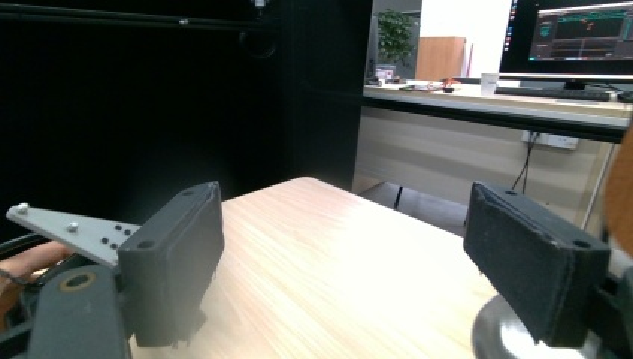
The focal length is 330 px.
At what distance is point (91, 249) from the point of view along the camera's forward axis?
0.20m

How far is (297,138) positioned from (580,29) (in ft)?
4.21

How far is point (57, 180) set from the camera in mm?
1064

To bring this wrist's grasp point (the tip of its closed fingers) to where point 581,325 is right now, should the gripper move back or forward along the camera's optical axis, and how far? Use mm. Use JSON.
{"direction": "back", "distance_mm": 47}

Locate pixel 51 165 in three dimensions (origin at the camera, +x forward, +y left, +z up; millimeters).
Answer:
(1044, 856, 46)

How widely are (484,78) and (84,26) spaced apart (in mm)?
1480

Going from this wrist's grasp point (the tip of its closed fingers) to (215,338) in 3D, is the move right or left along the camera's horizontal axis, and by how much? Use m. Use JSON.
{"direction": "left", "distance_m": 0.107}

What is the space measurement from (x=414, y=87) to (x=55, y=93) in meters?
1.49

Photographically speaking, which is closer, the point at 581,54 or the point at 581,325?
the point at 581,325

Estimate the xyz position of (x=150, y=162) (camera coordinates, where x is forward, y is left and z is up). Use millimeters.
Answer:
(1268, 648, 68)

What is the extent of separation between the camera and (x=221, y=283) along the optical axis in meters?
0.40

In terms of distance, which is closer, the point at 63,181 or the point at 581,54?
the point at 63,181

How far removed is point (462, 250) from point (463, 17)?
4869 mm

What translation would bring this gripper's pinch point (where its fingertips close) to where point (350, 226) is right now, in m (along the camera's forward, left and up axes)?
(0.409, -0.047, -0.067)

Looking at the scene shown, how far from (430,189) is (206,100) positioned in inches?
44.26

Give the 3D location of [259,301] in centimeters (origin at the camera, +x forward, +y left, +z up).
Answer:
(36.7, 6.4, -13.8)

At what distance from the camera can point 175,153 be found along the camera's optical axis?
133.9 cm

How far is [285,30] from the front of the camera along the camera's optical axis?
4.751ft

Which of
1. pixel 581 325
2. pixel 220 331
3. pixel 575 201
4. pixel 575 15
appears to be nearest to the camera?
pixel 581 325

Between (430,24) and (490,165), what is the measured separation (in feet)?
13.43

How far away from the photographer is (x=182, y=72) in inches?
50.32

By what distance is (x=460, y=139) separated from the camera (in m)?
1.44

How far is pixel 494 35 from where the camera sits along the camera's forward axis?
4.16 metres

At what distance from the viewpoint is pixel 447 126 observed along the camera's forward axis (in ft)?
4.81

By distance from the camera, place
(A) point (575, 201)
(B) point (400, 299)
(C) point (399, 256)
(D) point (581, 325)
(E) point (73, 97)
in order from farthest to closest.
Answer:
(A) point (575, 201), (E) point (73, 97), (C) point (399, 256), (B) point (400, 299), (D) point (581, 325)

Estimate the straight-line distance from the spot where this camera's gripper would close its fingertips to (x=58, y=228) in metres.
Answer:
0.19

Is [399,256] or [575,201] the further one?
[575,201]
